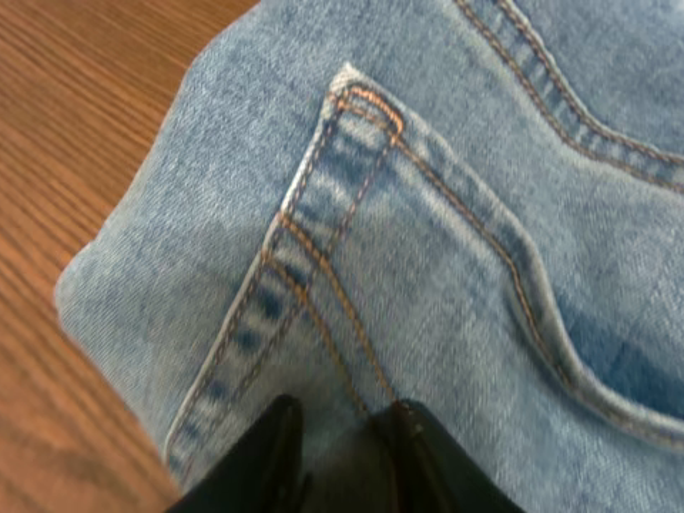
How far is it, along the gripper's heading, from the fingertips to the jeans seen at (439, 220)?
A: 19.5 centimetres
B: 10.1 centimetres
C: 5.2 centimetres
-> C
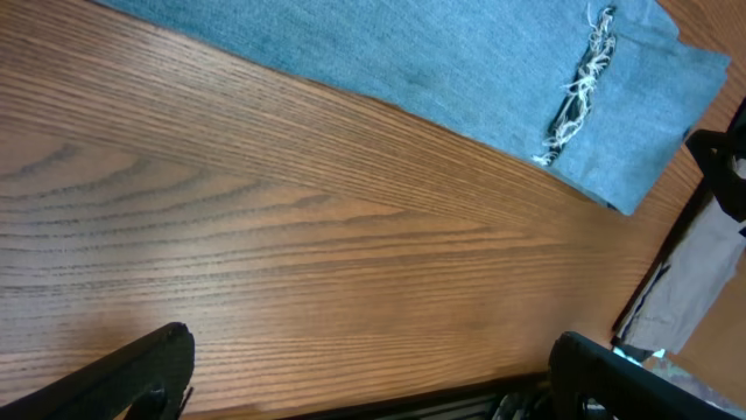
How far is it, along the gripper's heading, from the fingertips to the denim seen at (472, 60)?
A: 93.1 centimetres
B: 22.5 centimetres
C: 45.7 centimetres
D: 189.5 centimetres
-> B
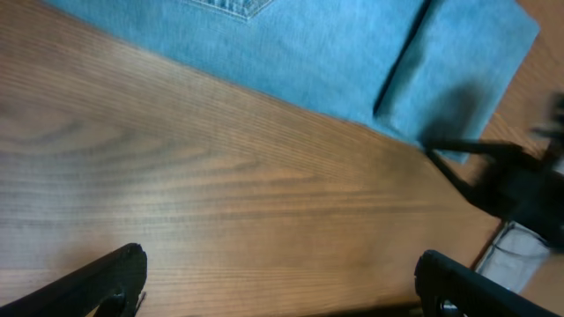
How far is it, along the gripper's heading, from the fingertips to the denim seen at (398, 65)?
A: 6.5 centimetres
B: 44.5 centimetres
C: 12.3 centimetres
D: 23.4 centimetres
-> D
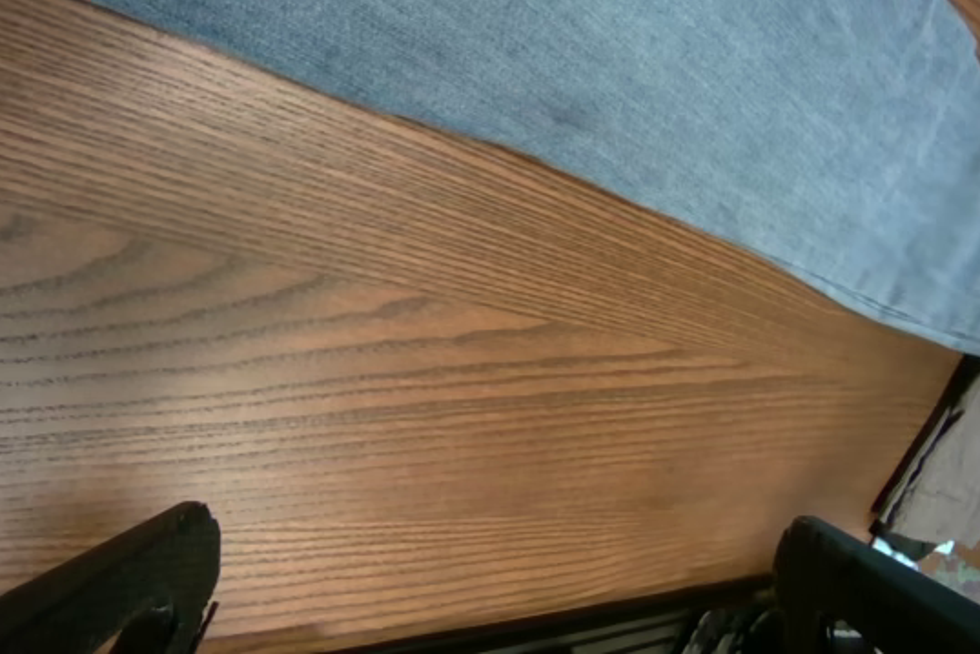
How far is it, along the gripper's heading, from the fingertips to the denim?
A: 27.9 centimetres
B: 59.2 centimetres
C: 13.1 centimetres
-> A
